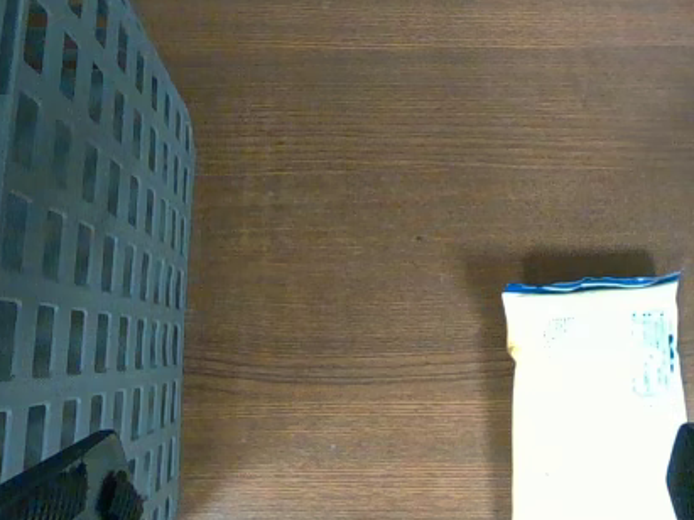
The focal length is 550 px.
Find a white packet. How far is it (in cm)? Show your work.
Location: (593, 328)
Endpoints: (514, 425), (685, 419)
Size in pixels = √((685 - 514)² + (425 - 419)²) = 171 px
Actual size ≈ 11.5 cm
Depth = focal length · actual size / size in pixels = 550 · 11.5 / 171 = 37.0 cm
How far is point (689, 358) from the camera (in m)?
0.41
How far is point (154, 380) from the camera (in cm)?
34.2
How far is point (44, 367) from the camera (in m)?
0.21
